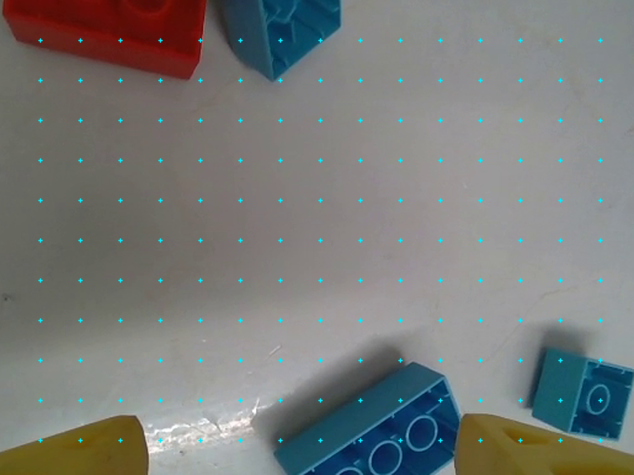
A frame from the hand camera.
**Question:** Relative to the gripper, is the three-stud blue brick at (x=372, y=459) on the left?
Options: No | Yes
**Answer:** No

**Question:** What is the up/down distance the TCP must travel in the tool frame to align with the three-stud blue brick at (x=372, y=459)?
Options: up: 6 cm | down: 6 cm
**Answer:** down: 6 cm

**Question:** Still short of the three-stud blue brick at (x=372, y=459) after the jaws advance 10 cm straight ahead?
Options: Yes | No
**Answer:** No

